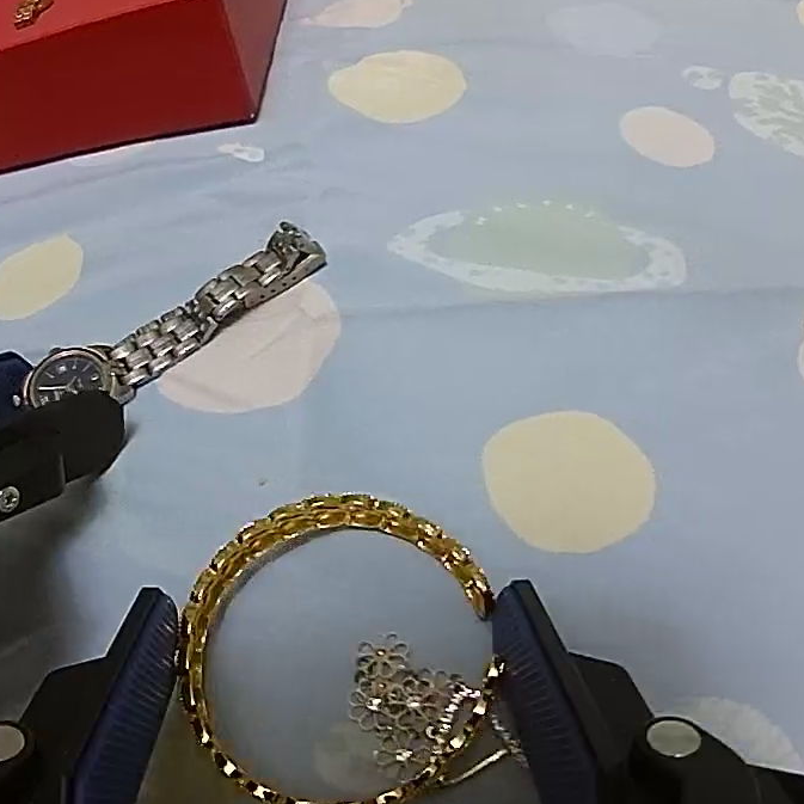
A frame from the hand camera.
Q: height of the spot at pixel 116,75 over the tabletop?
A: 2.9 cm
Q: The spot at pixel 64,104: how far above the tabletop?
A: 2.2 cm
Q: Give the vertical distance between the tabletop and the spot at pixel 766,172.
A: 0.0 cm
